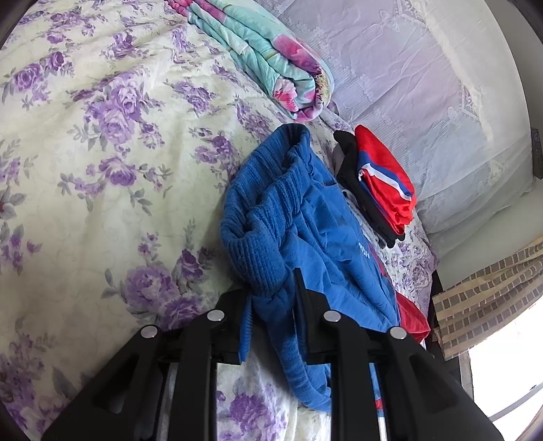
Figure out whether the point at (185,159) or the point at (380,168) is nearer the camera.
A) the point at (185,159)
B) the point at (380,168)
A
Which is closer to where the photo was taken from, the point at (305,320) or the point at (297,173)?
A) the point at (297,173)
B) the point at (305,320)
B
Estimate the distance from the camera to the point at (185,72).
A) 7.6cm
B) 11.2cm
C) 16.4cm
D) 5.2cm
C
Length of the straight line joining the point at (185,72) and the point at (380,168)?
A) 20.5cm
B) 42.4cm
B
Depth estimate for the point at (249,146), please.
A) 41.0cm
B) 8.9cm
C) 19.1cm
C
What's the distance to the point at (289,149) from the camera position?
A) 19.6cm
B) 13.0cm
A
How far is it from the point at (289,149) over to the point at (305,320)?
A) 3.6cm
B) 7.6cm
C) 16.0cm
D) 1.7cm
C
